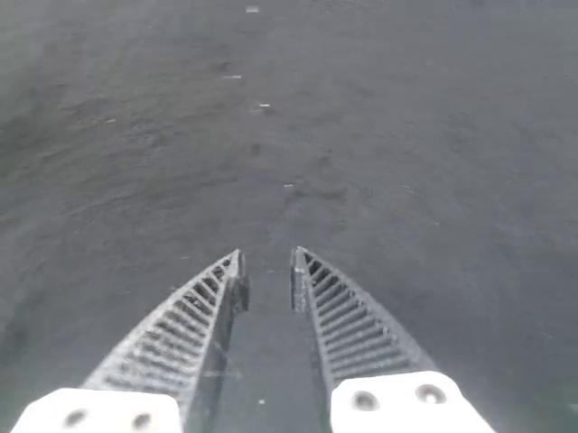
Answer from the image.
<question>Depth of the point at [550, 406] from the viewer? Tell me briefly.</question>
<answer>The depth is 157 millimetres.</answer>
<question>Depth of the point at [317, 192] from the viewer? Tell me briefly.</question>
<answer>The depth is 188 millimetres.</answer>
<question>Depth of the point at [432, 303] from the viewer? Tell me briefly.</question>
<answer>The depth is 171 millimetres.</answer>
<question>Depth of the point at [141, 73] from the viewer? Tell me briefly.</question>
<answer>The depth is 210 millimetres.</answer>
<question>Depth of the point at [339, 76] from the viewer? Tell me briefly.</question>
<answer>The depth is 209 millimetres.</answer>
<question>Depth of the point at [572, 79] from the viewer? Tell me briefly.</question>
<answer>The depth is 206 millimetres.</answer>
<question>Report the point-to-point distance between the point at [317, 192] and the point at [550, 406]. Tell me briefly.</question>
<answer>It's about 125 millimetres.</answer>
